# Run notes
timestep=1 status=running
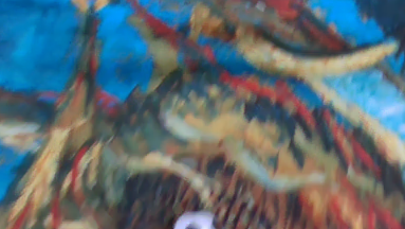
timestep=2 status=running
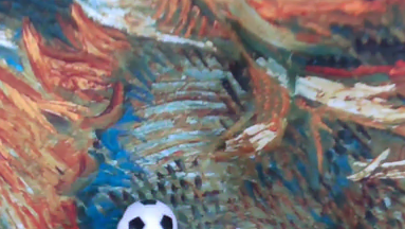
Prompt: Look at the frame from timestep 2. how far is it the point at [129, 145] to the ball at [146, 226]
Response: ~2.0 inches

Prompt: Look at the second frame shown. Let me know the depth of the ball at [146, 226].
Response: ~11.3 inches

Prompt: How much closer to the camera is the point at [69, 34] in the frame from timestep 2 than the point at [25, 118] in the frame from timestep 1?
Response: 1.9 inches

